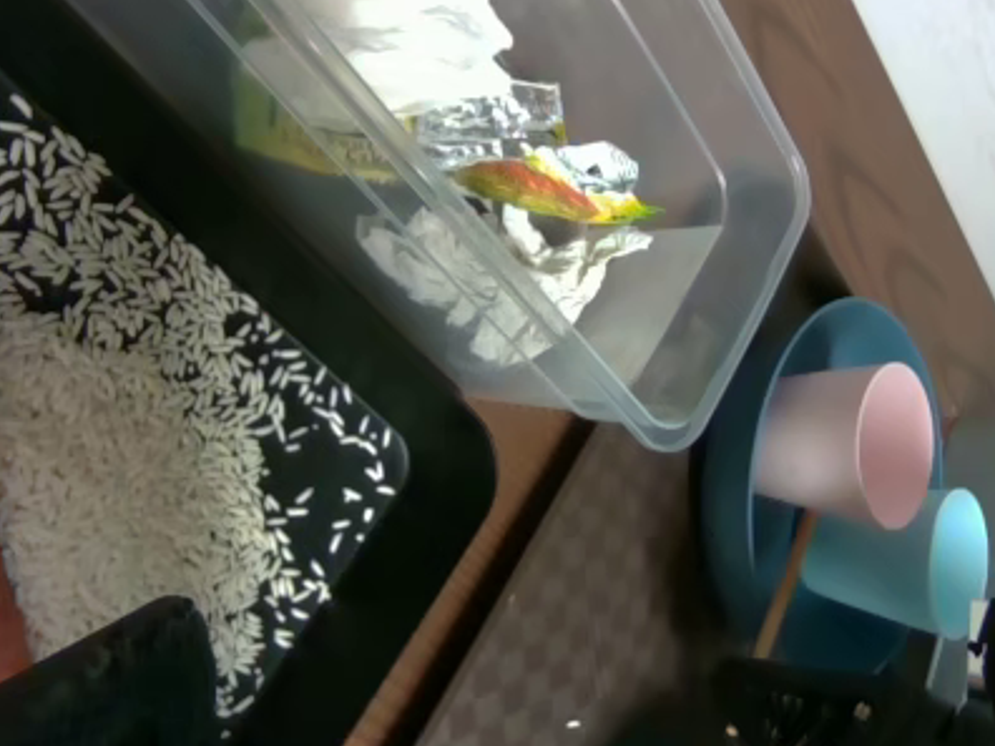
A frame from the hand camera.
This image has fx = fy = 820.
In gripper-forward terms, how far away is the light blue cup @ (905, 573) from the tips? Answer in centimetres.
24
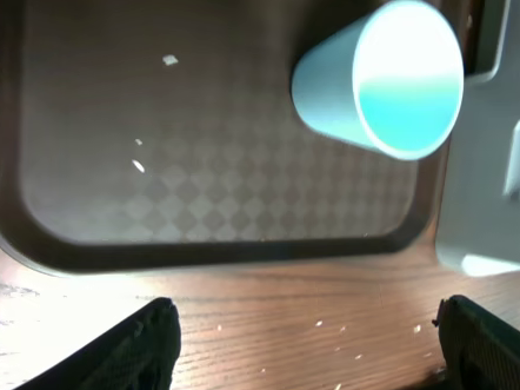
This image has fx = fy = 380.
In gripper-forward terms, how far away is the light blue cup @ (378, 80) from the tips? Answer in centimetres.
19
